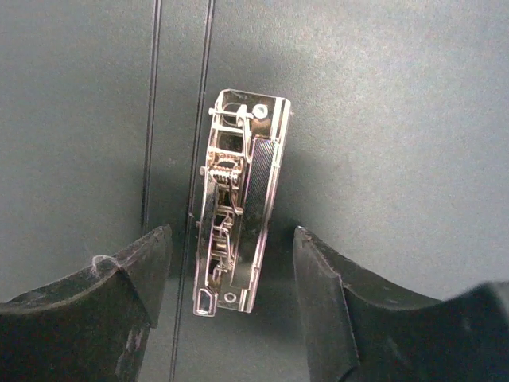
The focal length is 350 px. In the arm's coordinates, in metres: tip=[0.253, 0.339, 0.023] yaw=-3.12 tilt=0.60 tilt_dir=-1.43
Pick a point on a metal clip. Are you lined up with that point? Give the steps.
Metal clip: at (250, 115)
Spot straight below the gripper: (229, 235)
Error right in the image ≈ 0.009 m
Error up in the image ≈ 0.051 m
Image right, in the arm's axes = (cos(yaw), sin(yaw)) = (cos(-3.12), sin(-3.12)) = (-1.000, -0.022)
Image up, in the arm's axes = (-sin(yaw), cos(yaw)) = (0.022, -1.000)
Move = error right * image right + error up * image up = 0.009 * (-1.000, -0.022) + 0.051 * (0.022, -1.000) = (-0.008, -0.051) m
Target = tip + move = (0.253, 0.339) + (-0.008, -0.051) = (0.245, 0.288) m
Length of the move = sqrt((-0.008)^2 + (-0.051)^2) = 0.052 m
Lined up (within 0.02 m)? 0.052 >= 0.02, so no
